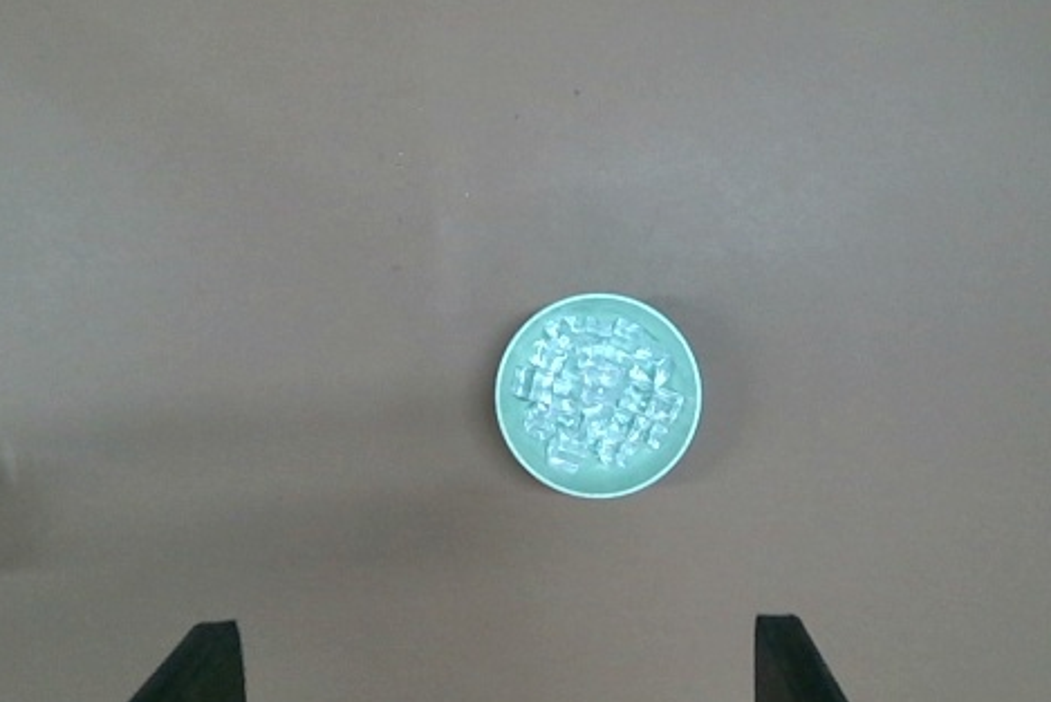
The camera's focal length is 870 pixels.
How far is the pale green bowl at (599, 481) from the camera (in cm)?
58.0
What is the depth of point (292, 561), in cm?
62.9
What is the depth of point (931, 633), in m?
0.623
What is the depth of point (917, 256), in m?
0.611
